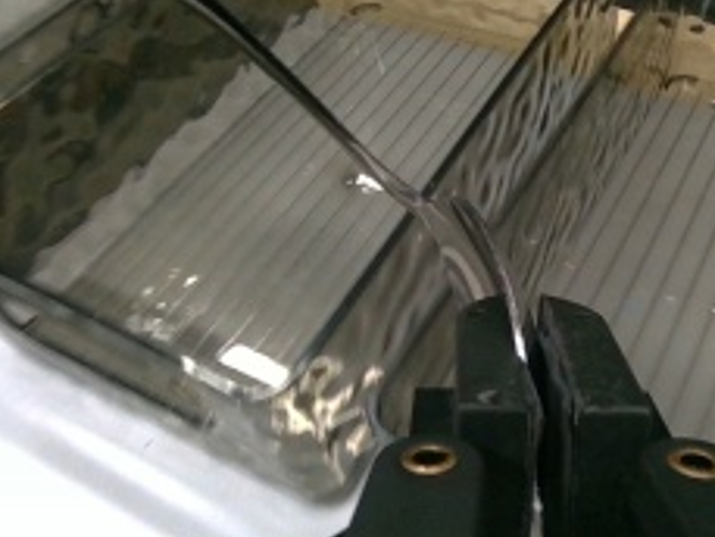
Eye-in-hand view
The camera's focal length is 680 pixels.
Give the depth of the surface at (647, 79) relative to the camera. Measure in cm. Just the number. 28.0
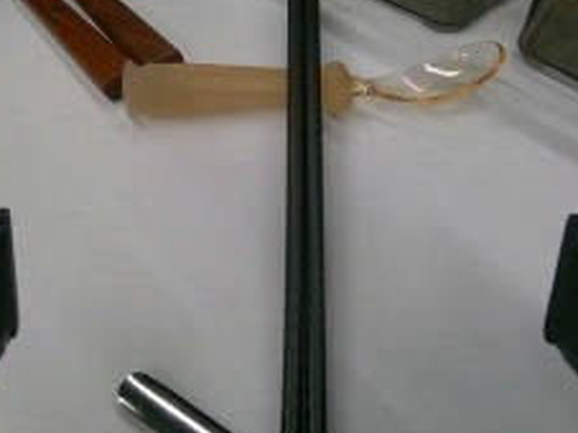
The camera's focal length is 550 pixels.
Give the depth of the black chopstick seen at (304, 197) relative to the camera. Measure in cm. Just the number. 16.1
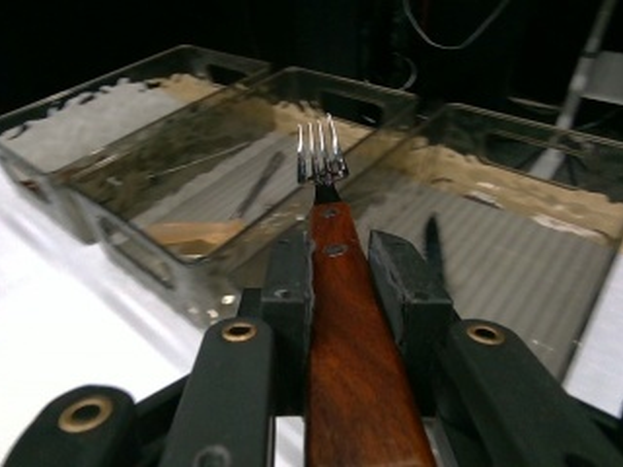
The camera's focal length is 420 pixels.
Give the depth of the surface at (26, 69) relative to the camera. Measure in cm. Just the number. 72.5
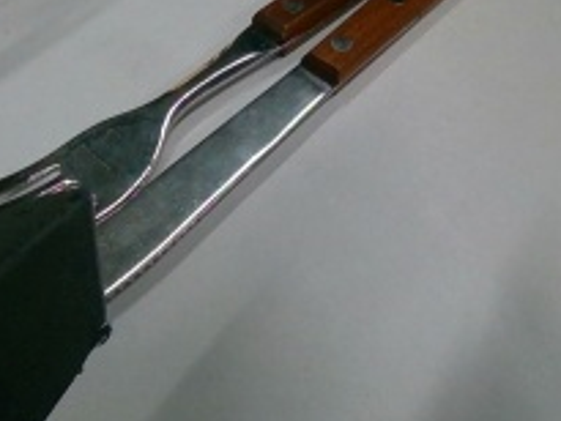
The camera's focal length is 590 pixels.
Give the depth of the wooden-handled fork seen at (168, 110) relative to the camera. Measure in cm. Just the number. 15.3
